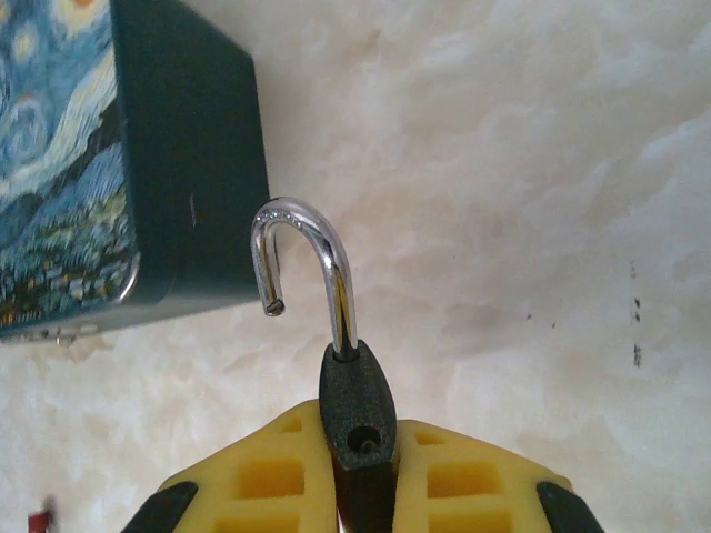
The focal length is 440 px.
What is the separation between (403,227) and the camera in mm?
170

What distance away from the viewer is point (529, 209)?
0.494 ft

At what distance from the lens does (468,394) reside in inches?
6.14

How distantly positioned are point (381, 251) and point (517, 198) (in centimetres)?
5.4

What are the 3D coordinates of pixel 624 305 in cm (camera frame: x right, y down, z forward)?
(8.5, 1.1, 13.6)

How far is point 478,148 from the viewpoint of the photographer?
16.0 cm

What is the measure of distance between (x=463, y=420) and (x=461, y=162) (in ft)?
0.31

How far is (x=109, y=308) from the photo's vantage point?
5.24 inches

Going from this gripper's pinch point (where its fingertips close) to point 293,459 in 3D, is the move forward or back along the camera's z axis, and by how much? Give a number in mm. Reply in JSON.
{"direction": "back", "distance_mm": 23}

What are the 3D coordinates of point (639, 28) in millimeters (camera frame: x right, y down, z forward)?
(91, -78, 139)

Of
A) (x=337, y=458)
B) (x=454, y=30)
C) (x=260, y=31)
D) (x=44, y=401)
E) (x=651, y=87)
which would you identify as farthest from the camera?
(x=44, y=401)

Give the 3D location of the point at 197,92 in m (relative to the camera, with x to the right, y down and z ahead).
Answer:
(-0.060, -0.068, 0.165)

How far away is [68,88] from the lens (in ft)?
0.48

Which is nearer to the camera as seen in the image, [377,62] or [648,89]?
[648,89]

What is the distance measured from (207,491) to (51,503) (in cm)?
27.3

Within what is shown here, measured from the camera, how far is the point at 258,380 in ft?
0.65

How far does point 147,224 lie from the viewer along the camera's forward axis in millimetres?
133

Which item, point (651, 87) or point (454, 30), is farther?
point (454, 30)

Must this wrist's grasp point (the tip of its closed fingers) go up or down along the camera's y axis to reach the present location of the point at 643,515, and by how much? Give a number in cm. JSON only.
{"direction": "down", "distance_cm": 3.9}

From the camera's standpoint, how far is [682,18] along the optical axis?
13.4 cm

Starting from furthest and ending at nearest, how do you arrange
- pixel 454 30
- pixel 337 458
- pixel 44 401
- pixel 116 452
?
1. pixel 44 401
2. pixel 116 452
3. pixel 454 30
4. pixel 337 458

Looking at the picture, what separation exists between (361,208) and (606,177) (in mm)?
88

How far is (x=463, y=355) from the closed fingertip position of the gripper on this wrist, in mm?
75

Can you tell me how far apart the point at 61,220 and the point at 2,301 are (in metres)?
0.04

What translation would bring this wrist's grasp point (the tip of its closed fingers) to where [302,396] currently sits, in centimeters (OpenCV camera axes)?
(-2.3, 1.8, 9.3)

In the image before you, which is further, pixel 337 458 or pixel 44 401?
pixel 44 401

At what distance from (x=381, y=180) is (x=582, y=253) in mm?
78
